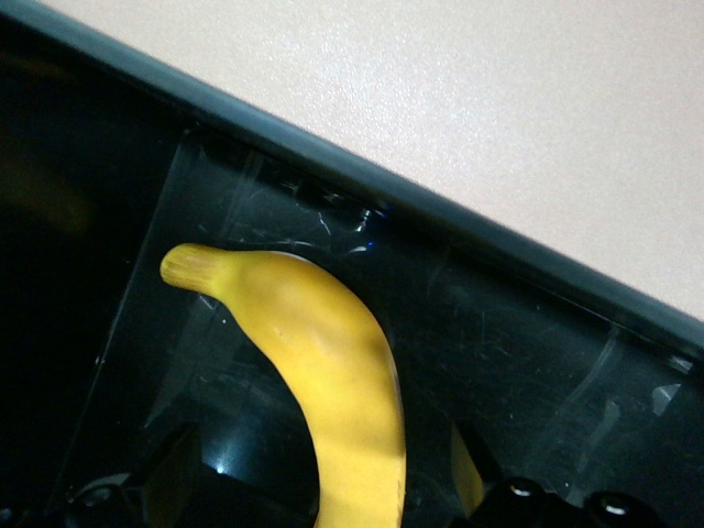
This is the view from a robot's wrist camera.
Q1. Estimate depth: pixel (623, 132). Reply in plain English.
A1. Around 16 cm.

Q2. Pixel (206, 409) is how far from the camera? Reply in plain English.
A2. It's roughly 19 cm from the lens.

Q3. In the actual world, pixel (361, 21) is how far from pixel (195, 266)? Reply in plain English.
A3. It's about 11 cm.

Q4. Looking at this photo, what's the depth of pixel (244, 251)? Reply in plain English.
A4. 16 cm or so.

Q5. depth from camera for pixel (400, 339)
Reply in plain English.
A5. Maybe 18 cm.

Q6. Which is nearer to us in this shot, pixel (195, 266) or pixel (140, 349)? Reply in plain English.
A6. Pixel (195, 266), it seems.

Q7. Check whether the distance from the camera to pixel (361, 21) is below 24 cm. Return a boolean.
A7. True

